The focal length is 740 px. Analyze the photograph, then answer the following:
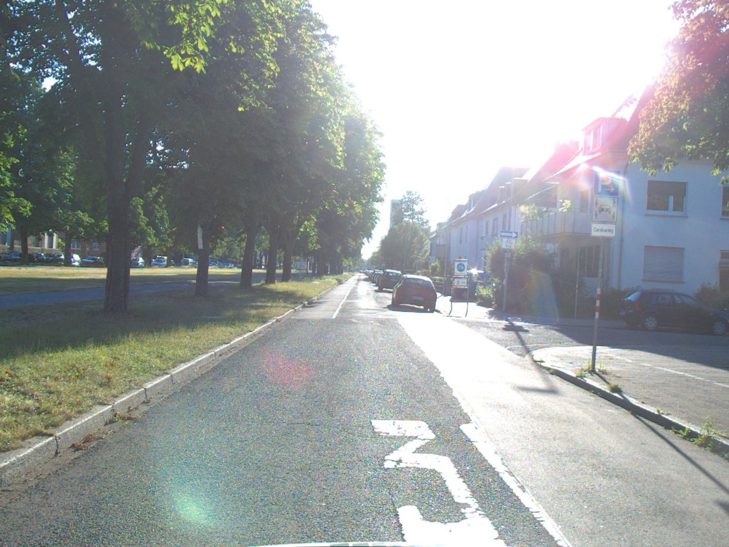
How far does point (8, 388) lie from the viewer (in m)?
7.55

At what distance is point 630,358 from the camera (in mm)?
15539

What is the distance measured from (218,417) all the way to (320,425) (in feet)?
3.72

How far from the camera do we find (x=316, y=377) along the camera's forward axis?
35.5 feet

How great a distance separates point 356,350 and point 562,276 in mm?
19335

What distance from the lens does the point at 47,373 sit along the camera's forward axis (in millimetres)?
8223

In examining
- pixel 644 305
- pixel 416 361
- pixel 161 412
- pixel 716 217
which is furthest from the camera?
pixel 716 217

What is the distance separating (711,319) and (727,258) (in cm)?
713

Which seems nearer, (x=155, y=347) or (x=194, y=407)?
(x=194, y=407)

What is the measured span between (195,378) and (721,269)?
28.9 metres

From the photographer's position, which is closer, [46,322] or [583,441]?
[583,441]

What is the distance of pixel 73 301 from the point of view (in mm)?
20704

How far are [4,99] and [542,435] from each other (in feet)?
38.1

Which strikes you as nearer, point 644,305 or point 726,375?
point 726,375

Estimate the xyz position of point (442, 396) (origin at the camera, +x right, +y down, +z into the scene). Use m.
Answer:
(1.01, 1.53, 9.61)

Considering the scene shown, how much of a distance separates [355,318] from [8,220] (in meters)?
42.9

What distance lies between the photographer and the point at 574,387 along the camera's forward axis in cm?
1147

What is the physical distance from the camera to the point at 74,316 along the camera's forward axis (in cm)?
1589

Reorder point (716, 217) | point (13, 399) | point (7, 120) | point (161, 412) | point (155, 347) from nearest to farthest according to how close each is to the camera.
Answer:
1. point (13, 399)
2. point (161, 412)
3. point (155, 347)
4. point (7, 120)
5. point (716, 217)

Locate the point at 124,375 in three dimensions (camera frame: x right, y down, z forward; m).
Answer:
(-2.90, 1.18, 8.85)

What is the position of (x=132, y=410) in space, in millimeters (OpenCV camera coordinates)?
(-2525, 1422, 7957)

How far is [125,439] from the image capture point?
6.79 metres

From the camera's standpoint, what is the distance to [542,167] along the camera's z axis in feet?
195
